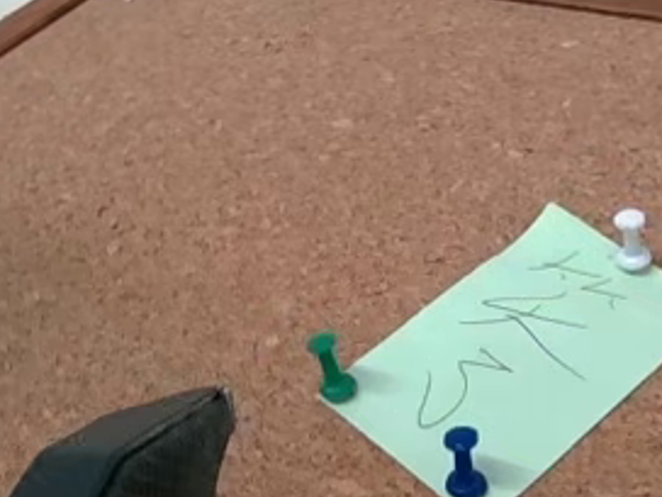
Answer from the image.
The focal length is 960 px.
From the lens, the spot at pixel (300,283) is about 0.23 m away.
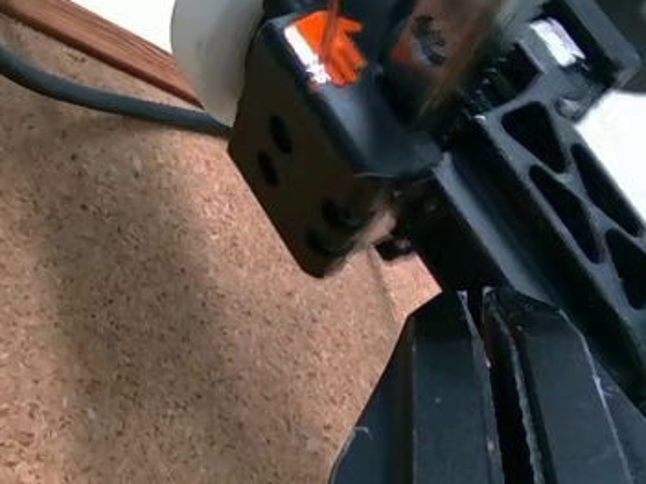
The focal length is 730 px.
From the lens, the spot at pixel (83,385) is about 0.16 m away.
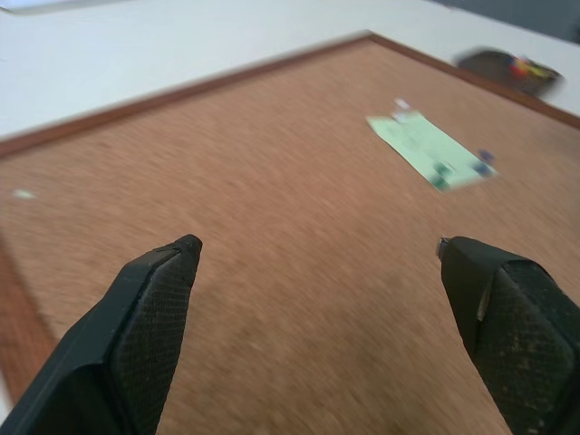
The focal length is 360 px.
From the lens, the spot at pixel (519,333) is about 0.07 m away.
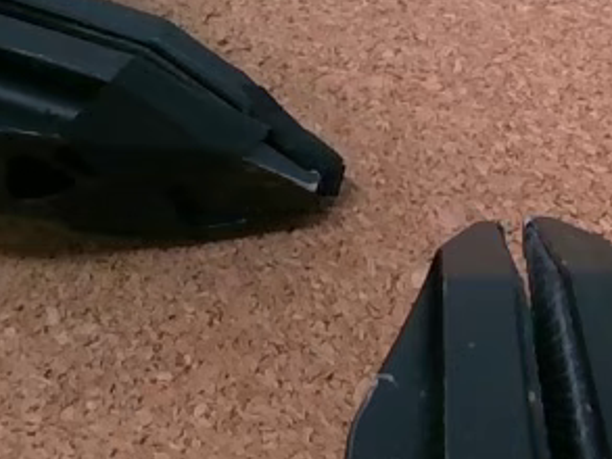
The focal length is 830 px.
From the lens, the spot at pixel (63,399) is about 0.11 m away.
